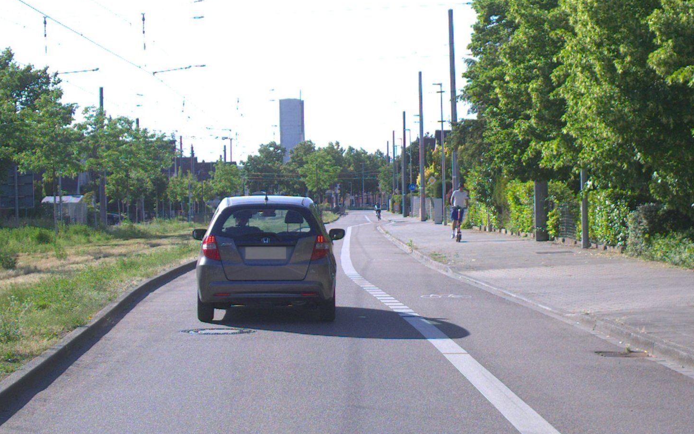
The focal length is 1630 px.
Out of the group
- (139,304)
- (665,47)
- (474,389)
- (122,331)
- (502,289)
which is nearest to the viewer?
(474,389)

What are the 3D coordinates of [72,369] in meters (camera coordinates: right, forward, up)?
(-2.38, 14.13, -1.31)

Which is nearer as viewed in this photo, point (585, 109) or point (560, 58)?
point (585, 109)

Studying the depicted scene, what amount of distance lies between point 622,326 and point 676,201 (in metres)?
15.3

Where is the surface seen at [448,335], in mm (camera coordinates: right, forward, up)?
(1113, 17877, -1284)

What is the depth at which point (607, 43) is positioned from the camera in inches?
1173

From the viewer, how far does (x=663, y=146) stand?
2976 cm

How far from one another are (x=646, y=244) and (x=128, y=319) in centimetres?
1860

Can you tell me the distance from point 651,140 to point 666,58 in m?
2.71

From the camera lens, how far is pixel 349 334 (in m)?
17.8

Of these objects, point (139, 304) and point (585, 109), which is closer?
point (139, 304)

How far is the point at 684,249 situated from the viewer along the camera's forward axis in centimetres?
3190

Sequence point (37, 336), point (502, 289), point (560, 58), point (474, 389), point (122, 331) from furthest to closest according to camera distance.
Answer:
point (560, 58) > point (502, 289) > point (122, 331) > point (37, 336) > point (474, 389)

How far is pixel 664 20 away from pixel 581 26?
8.00 m

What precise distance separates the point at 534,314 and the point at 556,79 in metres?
15.8

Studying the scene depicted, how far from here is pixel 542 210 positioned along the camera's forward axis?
187 ft

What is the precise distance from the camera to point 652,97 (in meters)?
29.2

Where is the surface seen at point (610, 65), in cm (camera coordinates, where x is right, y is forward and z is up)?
(484, 3009, 277)

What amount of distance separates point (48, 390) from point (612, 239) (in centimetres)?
2862

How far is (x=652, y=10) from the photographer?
2977 centimetres

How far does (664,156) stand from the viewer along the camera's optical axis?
29.6 meters

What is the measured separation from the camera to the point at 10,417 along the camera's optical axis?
11081 millimetres

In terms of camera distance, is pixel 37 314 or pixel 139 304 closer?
pixel 37 314
